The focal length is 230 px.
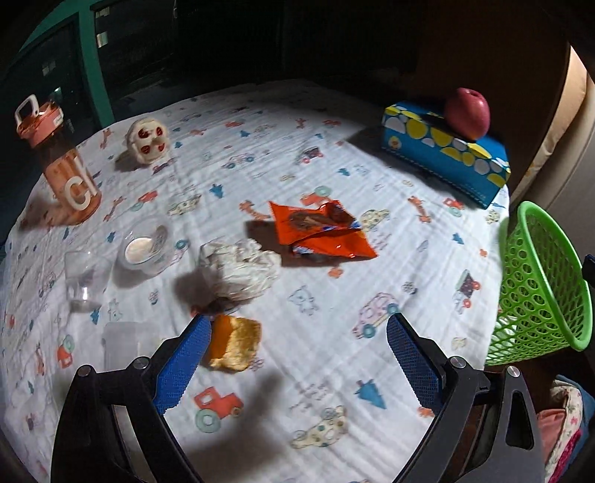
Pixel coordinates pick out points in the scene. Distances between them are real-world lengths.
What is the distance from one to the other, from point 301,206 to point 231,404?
21.8 cm

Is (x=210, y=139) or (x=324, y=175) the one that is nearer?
(x=324, y=175)

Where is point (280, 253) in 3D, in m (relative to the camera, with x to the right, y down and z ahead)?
(-0.016, 0.000, 0.227)

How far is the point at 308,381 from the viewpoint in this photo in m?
0.158

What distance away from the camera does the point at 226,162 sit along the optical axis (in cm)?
31.9

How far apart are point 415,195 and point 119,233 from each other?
16.16 inches

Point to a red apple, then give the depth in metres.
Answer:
(467, 113), 0.210 metres

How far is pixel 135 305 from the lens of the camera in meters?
0.185

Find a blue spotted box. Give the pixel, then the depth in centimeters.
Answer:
(446,152), 26.6 centimeters

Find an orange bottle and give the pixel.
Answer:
[63,159]

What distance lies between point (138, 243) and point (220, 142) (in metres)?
0.246

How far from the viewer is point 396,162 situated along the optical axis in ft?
1.098

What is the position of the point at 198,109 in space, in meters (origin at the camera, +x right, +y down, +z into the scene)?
(-0.252, -0.368, 0.464)

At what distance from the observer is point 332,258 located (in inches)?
8.86

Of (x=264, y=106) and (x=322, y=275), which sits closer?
(x=322, y=275)

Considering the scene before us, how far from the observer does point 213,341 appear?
0.156 m

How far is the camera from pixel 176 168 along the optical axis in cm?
31.3

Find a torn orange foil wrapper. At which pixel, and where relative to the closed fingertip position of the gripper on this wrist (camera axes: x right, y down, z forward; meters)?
[319,232], offset (0.021, -0.053, 0.074)

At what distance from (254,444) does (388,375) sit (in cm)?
11.9

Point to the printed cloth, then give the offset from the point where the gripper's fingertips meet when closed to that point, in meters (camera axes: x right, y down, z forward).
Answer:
[319,371], offset (0.018, 0.059, 0.032)

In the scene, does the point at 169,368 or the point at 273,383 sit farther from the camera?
the point at 273,383

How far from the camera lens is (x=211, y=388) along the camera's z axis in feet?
0.492

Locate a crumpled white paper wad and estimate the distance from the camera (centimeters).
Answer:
[240,273], 15.6 centimeters
